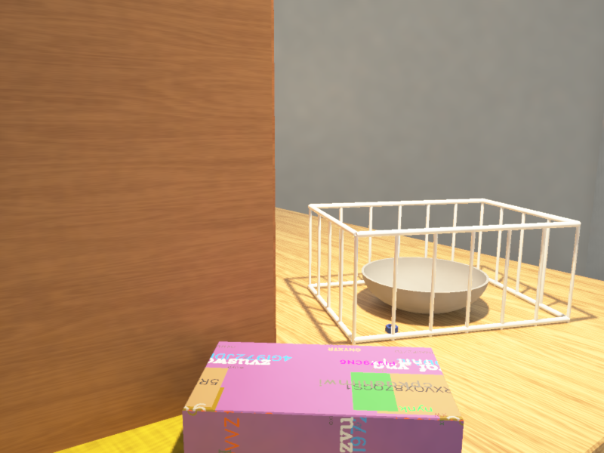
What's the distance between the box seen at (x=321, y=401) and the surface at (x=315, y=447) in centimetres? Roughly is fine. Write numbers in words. three centimetres
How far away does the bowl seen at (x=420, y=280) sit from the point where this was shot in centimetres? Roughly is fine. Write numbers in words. seventy-two centimetres
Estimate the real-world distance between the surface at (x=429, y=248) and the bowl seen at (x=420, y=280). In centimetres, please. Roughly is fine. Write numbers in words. twenty-seven centimetres
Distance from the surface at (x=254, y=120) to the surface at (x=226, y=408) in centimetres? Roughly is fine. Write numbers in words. twenty-two centimetres
